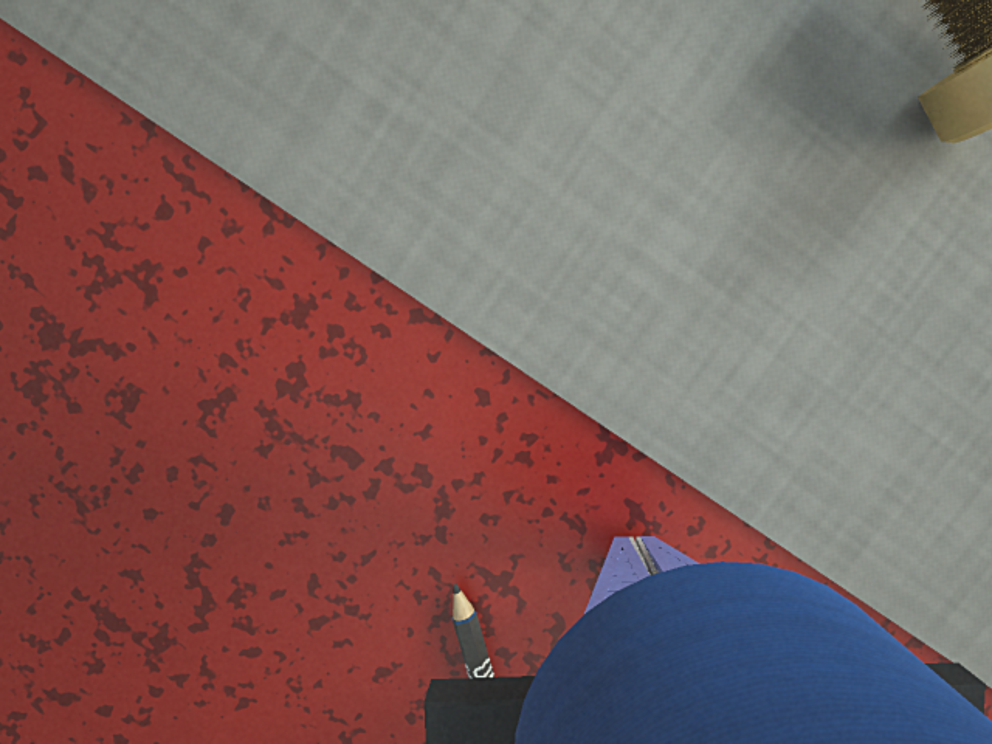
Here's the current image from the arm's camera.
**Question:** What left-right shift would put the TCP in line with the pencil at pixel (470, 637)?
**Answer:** 45 mm to the left

